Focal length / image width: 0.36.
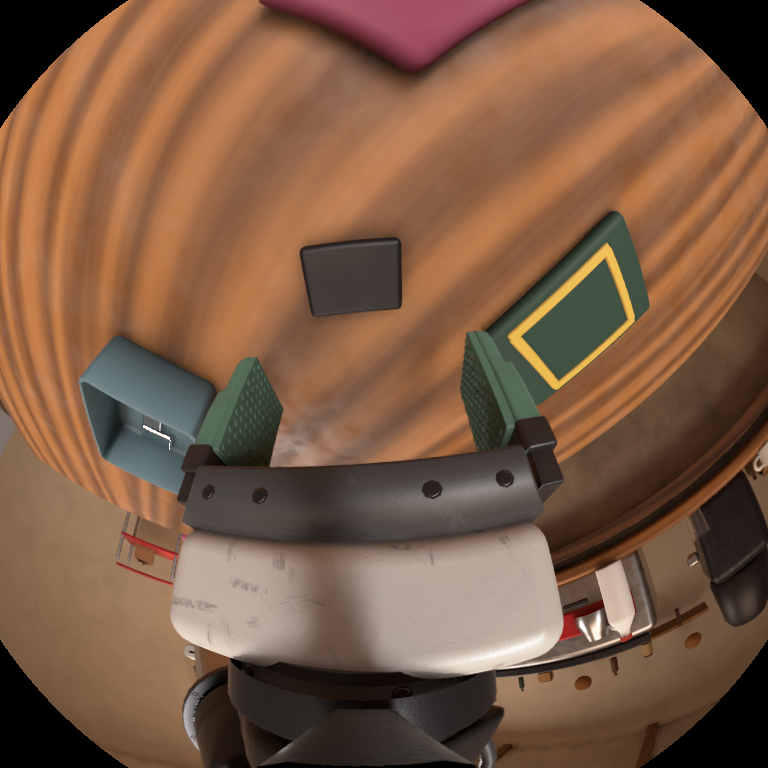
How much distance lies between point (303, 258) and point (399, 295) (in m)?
0.05

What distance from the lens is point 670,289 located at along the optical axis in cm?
14.3

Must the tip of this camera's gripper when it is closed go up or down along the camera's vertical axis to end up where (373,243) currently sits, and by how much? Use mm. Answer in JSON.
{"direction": "up", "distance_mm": 62}

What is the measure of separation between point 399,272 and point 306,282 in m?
0.05

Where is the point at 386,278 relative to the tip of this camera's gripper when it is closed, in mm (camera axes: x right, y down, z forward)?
(11, -48, 2)

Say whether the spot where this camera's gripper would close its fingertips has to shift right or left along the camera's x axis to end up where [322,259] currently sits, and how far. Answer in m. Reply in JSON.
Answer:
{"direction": "left", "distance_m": 0.020}

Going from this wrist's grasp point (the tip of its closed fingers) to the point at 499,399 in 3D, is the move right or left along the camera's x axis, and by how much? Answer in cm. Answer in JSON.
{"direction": "right", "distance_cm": 4.8}

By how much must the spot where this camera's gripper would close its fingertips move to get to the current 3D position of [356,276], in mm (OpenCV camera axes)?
(-4, -49, 0)

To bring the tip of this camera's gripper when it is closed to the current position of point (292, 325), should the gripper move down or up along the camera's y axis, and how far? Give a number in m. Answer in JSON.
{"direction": "up", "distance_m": 0.030}

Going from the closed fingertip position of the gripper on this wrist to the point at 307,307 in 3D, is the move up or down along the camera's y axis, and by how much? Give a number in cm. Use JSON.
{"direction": "up", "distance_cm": 3.8}

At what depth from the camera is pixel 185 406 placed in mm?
149

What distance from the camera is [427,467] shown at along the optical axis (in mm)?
65

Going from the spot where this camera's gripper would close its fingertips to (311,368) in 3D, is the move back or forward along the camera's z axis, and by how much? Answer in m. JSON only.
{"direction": "forward", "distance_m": 0.048}

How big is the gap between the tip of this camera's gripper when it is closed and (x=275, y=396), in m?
0.05

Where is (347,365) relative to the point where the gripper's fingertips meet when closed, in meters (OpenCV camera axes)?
(-0.014, -0.007, 0.049)

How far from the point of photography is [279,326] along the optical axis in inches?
6.08

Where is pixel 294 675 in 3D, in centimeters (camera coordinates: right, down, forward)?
(-1.7, 5.6, 3.0)

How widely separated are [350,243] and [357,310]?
0.04m

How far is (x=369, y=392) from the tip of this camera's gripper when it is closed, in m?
0.07

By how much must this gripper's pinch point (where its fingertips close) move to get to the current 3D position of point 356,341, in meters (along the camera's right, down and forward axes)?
(-0.007, -0.021, 0.037)
